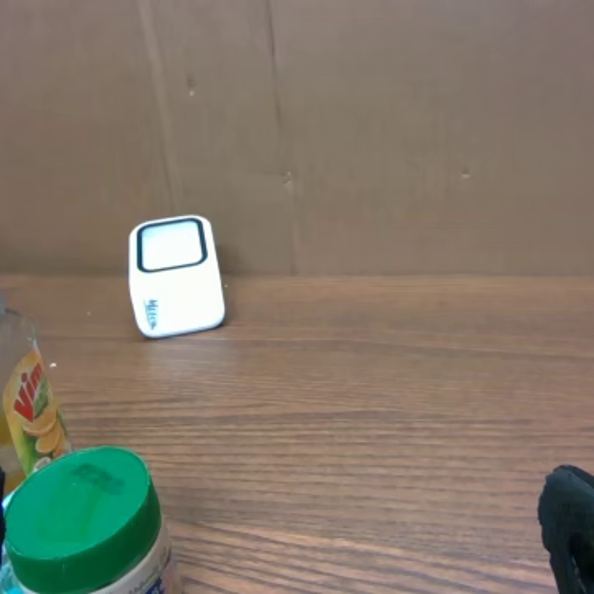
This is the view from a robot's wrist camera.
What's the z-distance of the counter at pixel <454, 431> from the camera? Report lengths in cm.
About 37.4 cm
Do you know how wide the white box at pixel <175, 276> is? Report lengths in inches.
About 3.5 in
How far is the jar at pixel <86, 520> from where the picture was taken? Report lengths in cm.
About 22.8 cm
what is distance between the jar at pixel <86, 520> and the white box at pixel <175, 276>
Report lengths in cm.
About 32.5 cm
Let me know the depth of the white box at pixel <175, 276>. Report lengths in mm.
About 531 mm
